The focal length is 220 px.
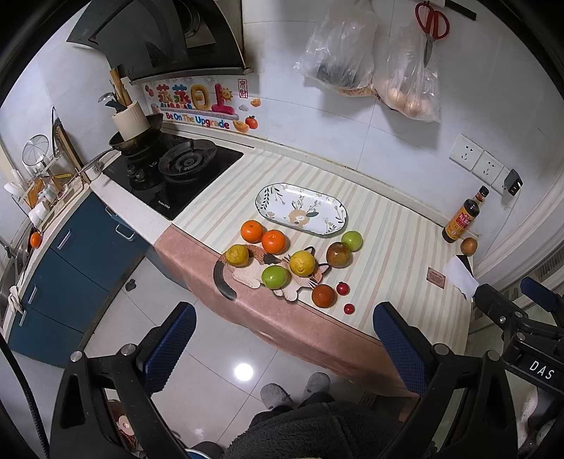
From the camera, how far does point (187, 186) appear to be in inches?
28.15

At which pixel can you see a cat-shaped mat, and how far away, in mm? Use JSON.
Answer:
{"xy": [246, 277], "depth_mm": 538}

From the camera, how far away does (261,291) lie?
51.9 centimetres

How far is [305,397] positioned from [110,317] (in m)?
1.42

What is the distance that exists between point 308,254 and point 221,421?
1.12m

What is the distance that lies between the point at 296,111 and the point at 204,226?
0.49m

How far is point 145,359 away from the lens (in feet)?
0.21

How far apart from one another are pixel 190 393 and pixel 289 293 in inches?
40.72

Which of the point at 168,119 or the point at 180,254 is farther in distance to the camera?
the point at 168,119

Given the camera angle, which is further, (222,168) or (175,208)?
(222,168)

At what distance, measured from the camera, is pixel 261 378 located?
1024mm

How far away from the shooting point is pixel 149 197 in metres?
0.69

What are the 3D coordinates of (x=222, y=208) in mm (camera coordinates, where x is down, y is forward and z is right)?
(-100, 663, -193)

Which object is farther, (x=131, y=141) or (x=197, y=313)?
(x=197, y=313)

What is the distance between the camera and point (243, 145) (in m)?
0.86

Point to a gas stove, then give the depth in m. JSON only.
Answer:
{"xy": [183, 165], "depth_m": 0.758}

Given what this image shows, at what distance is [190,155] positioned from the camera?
0.79 meters

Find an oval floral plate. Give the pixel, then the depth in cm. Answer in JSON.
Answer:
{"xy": [278, 197], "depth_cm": 67.9}

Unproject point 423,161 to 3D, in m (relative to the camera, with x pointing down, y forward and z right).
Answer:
(-0.241, 0.534, 0.432)

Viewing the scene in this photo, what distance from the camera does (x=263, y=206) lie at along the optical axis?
2.135 ft
